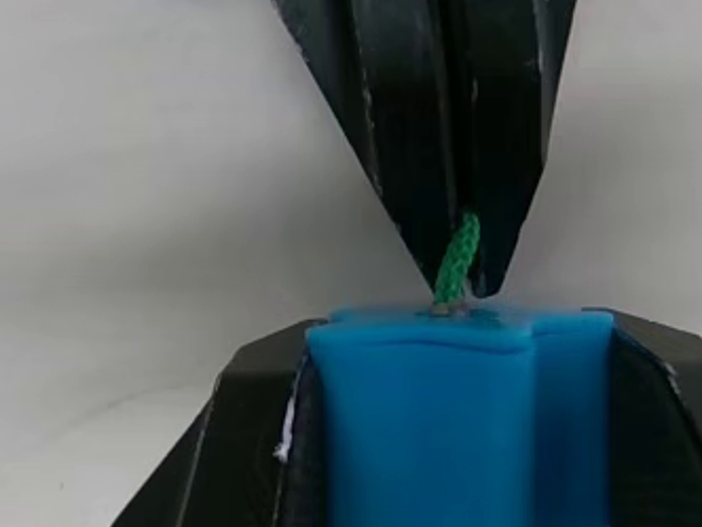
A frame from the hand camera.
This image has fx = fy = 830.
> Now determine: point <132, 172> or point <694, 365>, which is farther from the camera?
point <132, 172>
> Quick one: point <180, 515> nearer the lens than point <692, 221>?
yes
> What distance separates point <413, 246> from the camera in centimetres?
9.1 cm
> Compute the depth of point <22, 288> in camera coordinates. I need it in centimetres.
10.7 cm
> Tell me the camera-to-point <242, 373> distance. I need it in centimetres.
7.6 cm
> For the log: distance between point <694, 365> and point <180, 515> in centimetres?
4.5 cm
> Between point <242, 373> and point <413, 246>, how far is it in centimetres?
2.5 cm
